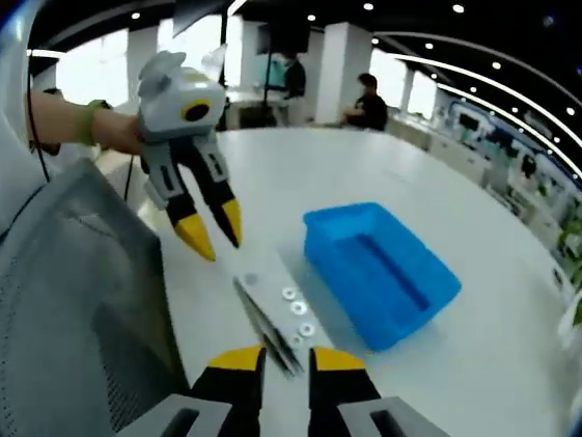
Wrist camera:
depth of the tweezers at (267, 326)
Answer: 18.6 centimeters
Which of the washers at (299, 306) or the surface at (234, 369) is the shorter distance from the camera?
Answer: the surface at (234, 369)
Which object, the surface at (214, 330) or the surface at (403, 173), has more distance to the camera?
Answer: the surface at (403, 173)
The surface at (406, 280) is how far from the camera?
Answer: 24.3 centimeters
